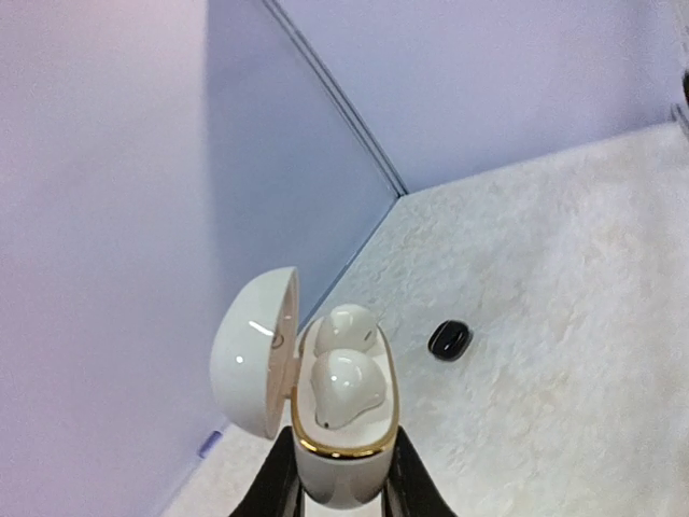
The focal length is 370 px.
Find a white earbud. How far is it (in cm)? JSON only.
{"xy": [350, 327], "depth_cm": 8.1}
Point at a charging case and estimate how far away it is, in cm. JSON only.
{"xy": [259, 366], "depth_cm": 6.7}
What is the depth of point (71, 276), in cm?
47.2
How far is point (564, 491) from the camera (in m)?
0.217
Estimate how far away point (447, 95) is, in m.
0.762
